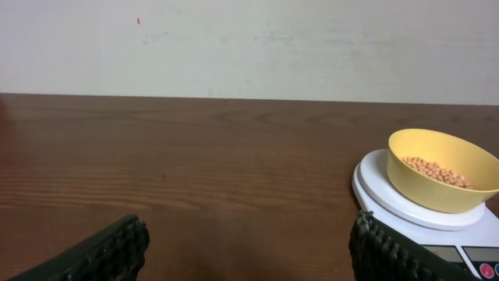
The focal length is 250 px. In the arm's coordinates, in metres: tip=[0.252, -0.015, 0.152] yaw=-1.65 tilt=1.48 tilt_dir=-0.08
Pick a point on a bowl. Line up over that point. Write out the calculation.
Bowl: pixel (433, 145)
Spot straight below the gripper: below the picture
Offset right in the picture ≈ 0.251 m
Offset up in the picture ≈ 0.226 m
Picture right, in the arm's axes = (cos(yaw), sin(yaw)) = (cos(-1.65), sin(-1.65)) = (-0.079, -0.997)
Picture up, in the arm's axes = (-sin(yaw), cos(yaw)) = (0.997, -0.079)
Move = offset right × picture right + offset up × picture up = 0.251 × (-0.079, -0.997) + 0.226 × (0.997, -0.079) = (0.205, -0.268) m
Target = tip + move = (0.252, -0.015) + (0.205, -0.268) = (0.457, -0.283) m
Distance to move = √(0.205² + (-0.268)²) = 0.337 m
Lined up already (within 0.02 m)? 0.337 ≥ 0.02, so no
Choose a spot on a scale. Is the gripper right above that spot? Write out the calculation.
Scale: pixel (460, 235)
Spot straight below the gripper: below the picture
Offset right in the picture ≈ 0.233 m
Offset up in the picture ≈ 0.118 m
Picture right, in the arm's axes = (cos(yaw), sin(yaw)) = (cos(-1.65), sin(-1.65)) = (-0.079, -0.997)
Picture up, in the arm's axes = (-sin(yaw), cos(yaw)) = (0.997, -0.079)
Move = offset right × picture right + offset up × picture up = 0.233 × (-0.079, -0.997) + 0.118 × (0.997, -0.079) = (0.099, -0.242) m
Target = tip + move = (0.252, -0.015) + (0.099, -0.242) = (0.351, -0.257) m
Distance to move = √(0.099² + (-0.242)²) = 0.261 m
Lined up (within 0.02 m)? 0.261 ≥ 0.02, so no
